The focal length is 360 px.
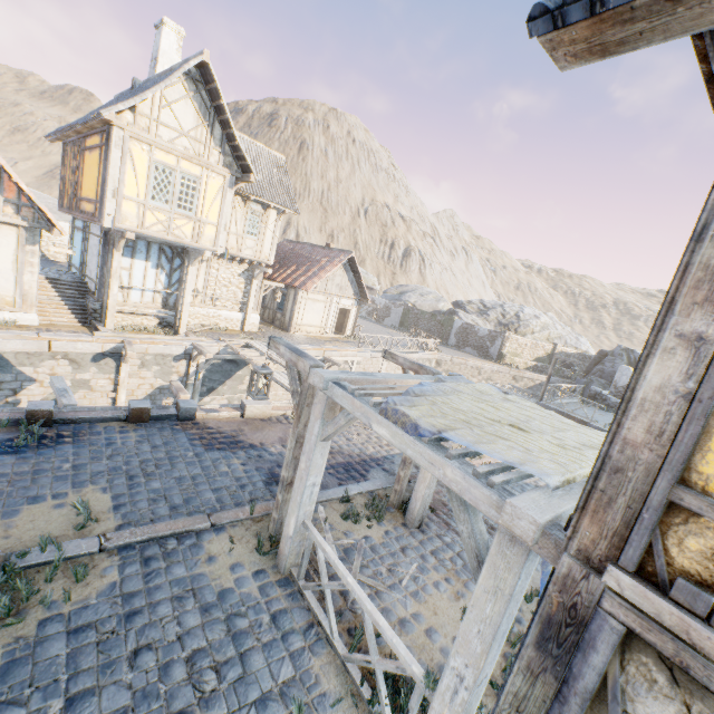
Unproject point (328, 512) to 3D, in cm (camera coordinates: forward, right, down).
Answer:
(671, -54, 293)

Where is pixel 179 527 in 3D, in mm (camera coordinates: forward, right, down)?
(5414, -2699, 2580)

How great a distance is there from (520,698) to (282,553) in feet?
11.8

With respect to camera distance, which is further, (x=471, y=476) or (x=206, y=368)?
(x=206, y=368)

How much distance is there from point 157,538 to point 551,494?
5.23 meters

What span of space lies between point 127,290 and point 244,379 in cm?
616

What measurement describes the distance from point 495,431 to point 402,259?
71800 mm

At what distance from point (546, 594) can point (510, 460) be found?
1031mm

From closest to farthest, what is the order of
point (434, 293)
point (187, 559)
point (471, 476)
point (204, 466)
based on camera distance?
point (471, 476) < point (187, 559) < point (204, 466) < point (434, 293)

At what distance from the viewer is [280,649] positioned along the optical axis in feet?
13.5

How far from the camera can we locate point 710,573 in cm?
174

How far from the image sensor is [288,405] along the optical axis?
440 inches

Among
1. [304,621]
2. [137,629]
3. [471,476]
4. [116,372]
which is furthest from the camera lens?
[116,372]

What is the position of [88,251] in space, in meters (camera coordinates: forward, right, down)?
(15.16, -11.39, -4.48)

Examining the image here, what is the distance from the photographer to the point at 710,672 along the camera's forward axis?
5.45 ft

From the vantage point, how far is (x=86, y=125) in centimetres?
1167

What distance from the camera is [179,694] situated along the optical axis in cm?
349

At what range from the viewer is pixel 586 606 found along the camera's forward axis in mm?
2074

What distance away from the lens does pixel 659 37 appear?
185 cm

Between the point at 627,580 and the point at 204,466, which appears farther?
the point at 204,466

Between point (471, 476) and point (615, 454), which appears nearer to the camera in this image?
point (615, 454)

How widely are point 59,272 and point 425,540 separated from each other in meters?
18.4

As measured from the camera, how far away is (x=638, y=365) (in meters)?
2.01
